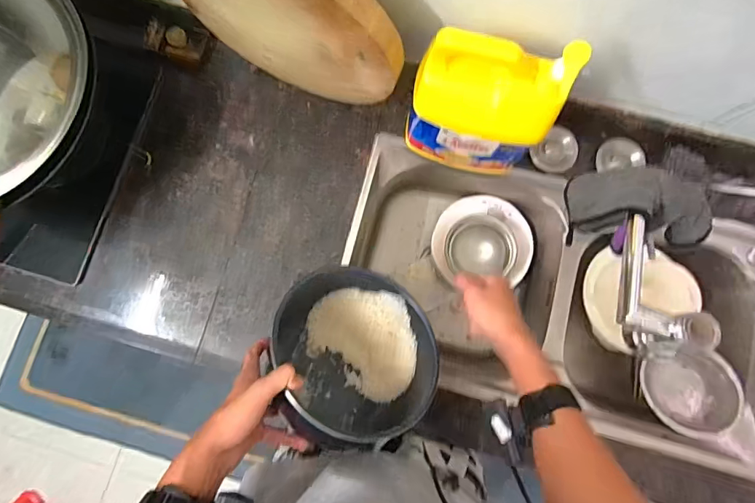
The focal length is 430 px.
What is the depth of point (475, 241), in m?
0.854
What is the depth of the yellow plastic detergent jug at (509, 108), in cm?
61.4
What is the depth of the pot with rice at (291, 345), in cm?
60.4
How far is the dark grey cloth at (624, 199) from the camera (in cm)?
56.0
